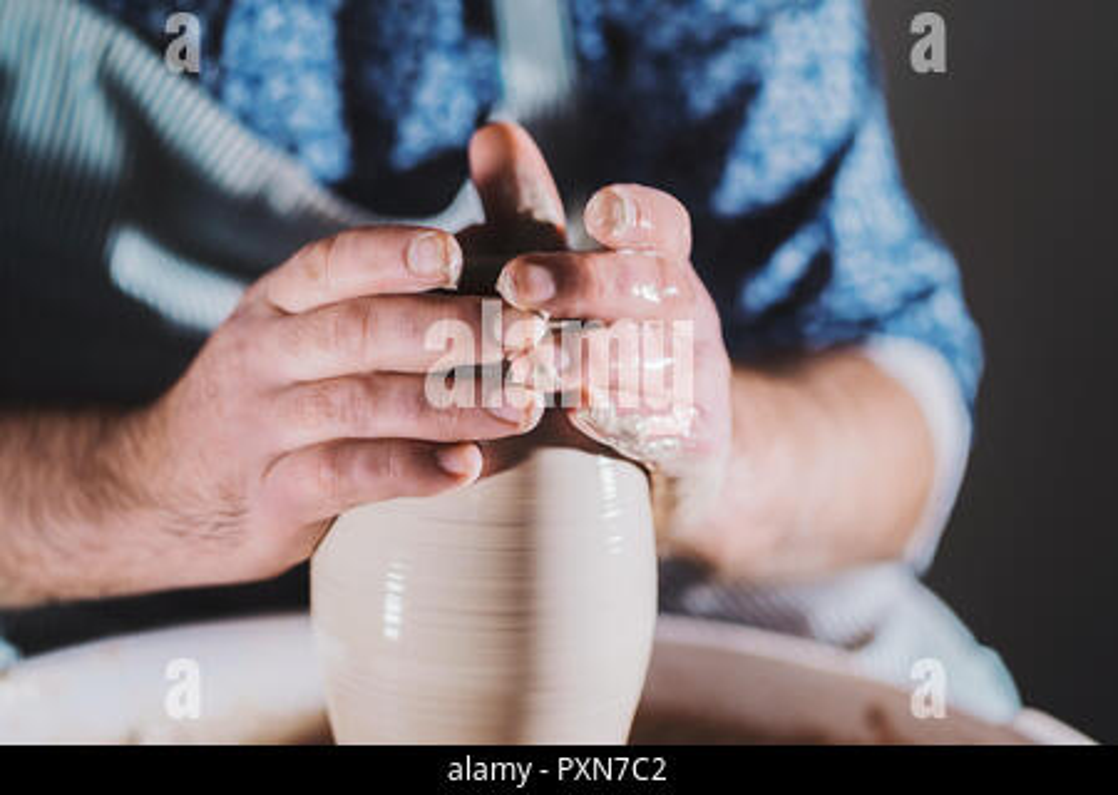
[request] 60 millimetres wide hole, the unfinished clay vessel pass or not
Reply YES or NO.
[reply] NO
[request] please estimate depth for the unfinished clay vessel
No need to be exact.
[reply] 461 millimetres
